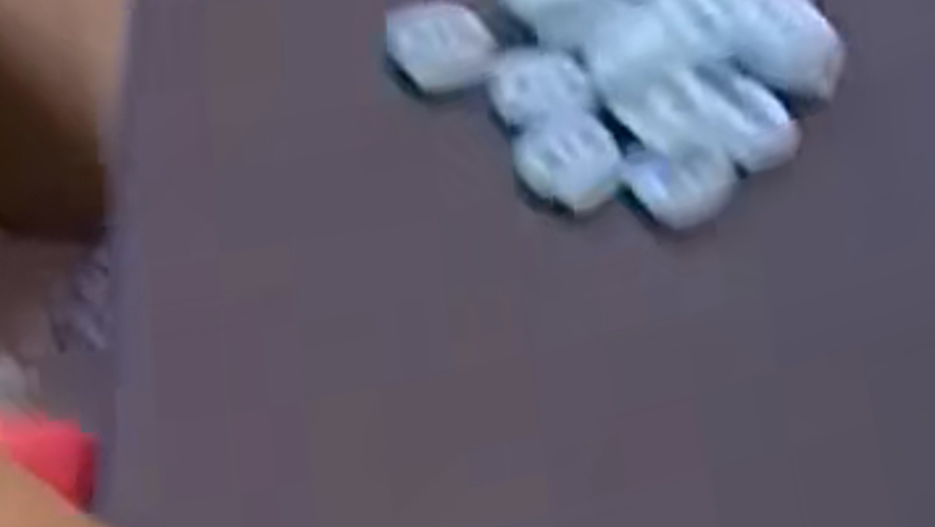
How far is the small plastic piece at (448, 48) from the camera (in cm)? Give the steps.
Edges: (385, 46), (499, 46)
Physical size ~ 2.6 cm
Size in pixels = 499 - 385 = 114 px
Focal length ~ 1520 px
Distance from the camera = focal length * physical size / size in pixels = 1520 * 2.6 / 114 = 34.7 cm
